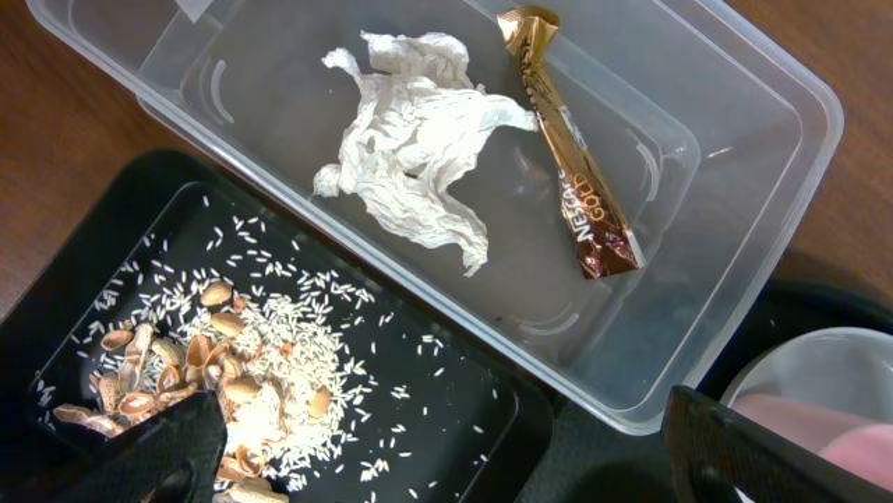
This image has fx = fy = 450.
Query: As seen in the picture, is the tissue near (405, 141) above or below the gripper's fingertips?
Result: Above
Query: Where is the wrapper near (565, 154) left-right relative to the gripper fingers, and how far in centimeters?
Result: 7.0 cm to the right
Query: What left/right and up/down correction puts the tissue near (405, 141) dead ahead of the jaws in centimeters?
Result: 2.3 cm to the left; 1.8 cm up
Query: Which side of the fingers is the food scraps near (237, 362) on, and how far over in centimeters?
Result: 12.2 cm to the left
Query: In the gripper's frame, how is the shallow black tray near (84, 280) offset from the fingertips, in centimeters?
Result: 20.7 cm to the left; 5.4 cm down; 15.2 cm forward
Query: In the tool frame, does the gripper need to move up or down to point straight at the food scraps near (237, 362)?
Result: Down
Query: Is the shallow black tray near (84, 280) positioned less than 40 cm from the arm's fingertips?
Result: Yes
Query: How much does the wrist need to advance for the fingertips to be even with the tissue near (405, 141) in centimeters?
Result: About 17.7 cm
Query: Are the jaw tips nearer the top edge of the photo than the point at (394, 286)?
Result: No
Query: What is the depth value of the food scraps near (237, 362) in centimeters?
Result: About 26.3 cm
